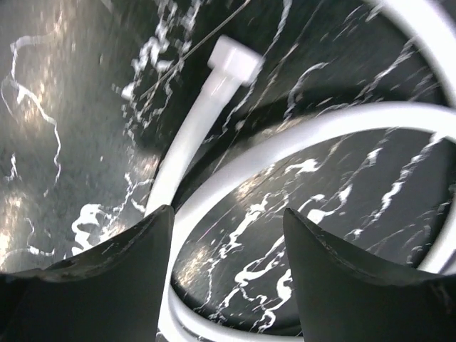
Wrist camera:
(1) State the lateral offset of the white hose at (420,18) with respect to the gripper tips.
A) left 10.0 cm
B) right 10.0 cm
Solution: B
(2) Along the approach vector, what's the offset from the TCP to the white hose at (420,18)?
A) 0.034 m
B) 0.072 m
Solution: B
